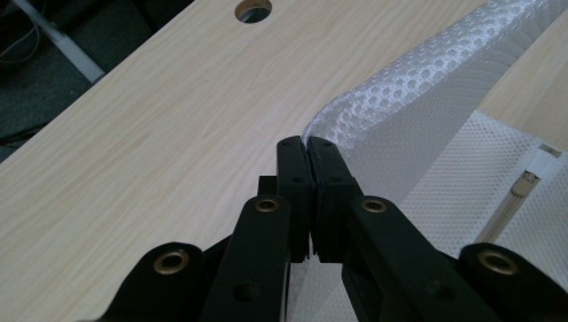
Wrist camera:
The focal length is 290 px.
**Question:** What's the depth to point (457, 208)? I need it in m. A rough figure will do.
**Answer:** ~0.24 meters

**Question:** What's the distance to point (200, 48) from the camera position? I need it in m. A rough figure will do.
**Answer:** ~0.36 meters

**Question:** Find the distance between point (66, 71) and the camera. I need it in m. A rough figure will do.
**Answer:** ~1.34 meters

**Question:** which is deeper point (422, 219) or point (552, 71)
**Answer:** point (552, 71)

**Question:** More than 0.2 meters between the camera and point (150, 113)? Write 1 for yes and 0 for no.
**Answer:** 1

**Question:** Could you tell me how far apart point (66, 71) and point (150, 113) really are? I need it in m. A rough figure will do.
**Answer:** ~1.38 meters

**Question:** What's the distance from my viewpoint to point (40, 231)? I need it in m. A rough figure will do.
**Answer:** ~0.28 meters

